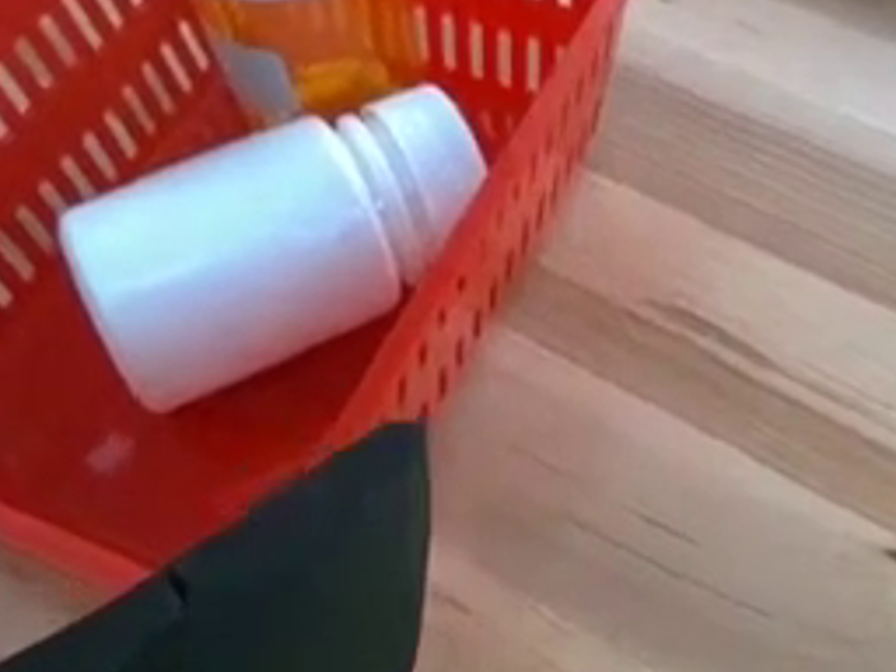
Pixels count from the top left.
1. Does the width of the white bottle at pixel 271,239 exceed 0.8 inches?
yep
2. Give me the longest visible dimension of the white bottle at pixel 271,239. In inches, please.
2.8
3. I want to know how far the white bottle at pixel 271,239 is from the camera. In inches, please.
7.7
